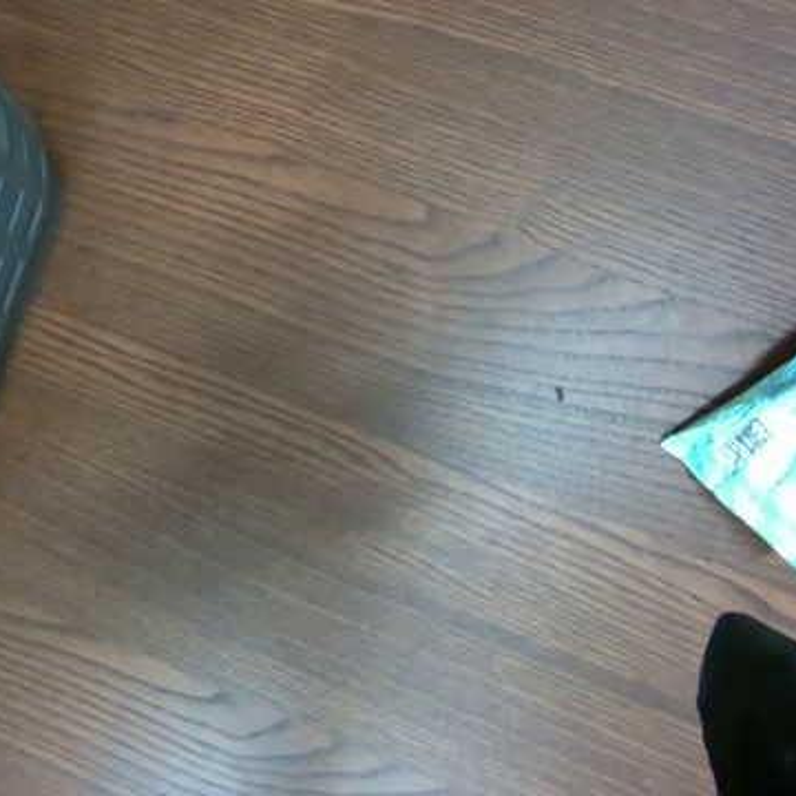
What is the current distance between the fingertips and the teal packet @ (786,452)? Around 13.0 in
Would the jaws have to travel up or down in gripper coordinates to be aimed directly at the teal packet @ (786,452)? Down
